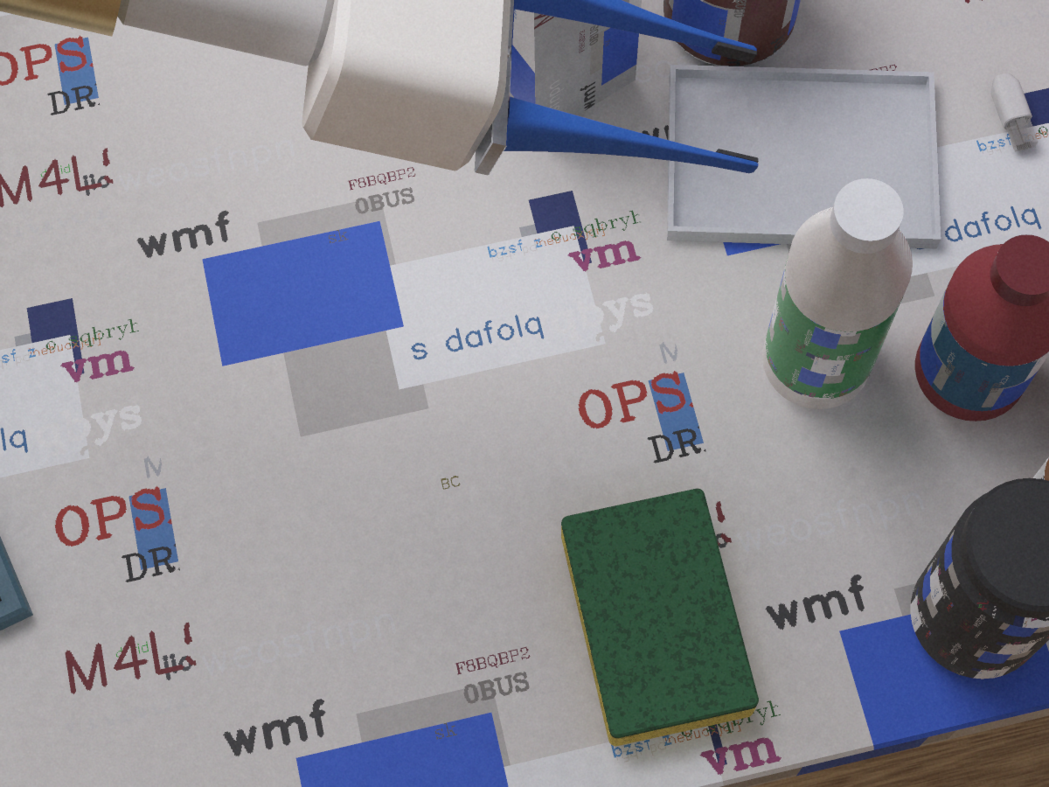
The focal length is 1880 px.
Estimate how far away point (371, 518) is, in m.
0.949
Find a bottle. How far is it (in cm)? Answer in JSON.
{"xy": [988, 330], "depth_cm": 87.6}
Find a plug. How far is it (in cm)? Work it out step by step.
Location: (1013, 111)
Edges: (1000, 74), (1027, 148)
Size in pixels = sqrt((1027 - 1000)**2 + (148 - 74)**2) = 79 px
Real size ~ 4.5 cm
Distance from the camera = focal length * real size / size in pixels = 1880 * 4.5 / 79 = 107.1 cm
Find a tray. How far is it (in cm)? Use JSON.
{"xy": [799, 149], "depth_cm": 101.7}
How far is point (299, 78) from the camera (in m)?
1.041
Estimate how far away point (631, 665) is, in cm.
89.3
